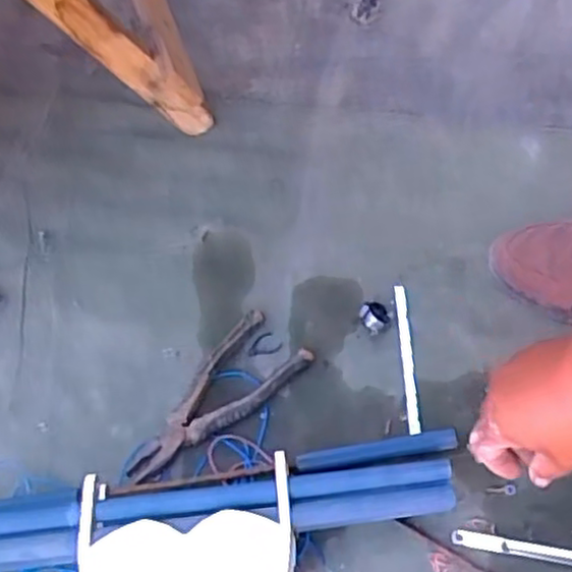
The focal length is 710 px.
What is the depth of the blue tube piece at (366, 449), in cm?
55.5
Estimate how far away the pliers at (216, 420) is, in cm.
57.0
